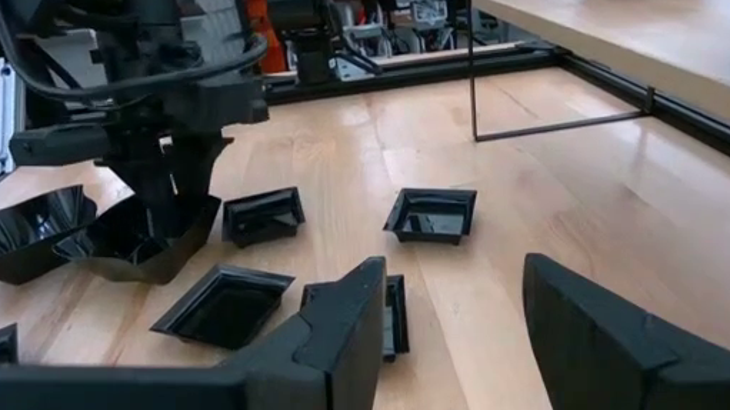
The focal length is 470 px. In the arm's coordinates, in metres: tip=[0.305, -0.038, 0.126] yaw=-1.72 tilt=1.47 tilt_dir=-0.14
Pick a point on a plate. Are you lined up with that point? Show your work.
Plate: at (140, 243)
Going straight down, the gripper lands: below the image
Offset right in the image ≈ -0.239 m
Offset up in the image ≈ 0.232 m
Image right, in the arm's axes = (cos(yaw), sin(yaw)) = (cos(-1.72), sin(-1.72)) = (-0.149, -0.989)
Image up, in the arm's axes = (-sin(yaw), cos(yaw)) = (0.989, -0.149)
Move = offset right · image right + offset up · image up = -0.239 · (-0.149, -0.989) + 0.232 · (0.989, -0.149) = (0.265, 0.202) m
Goal = tip + move = (0.305, -0.038) + (0.265, 0.202) = (0.570, 0.164) m
Distance to move = √(0.265² + 0.202²) = 0.333 m
Lined up (within 0.02 m)? 0.333 ≥ 0.02, so no
